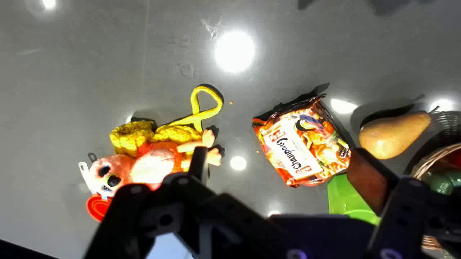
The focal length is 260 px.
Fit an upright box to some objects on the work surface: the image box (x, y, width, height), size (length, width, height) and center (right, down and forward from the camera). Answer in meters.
1. yellow knitted bag: [110, 85, 113, 73]; [0.203, 0.086, 0.071]; [-0.115, -0.001, 0.500] m

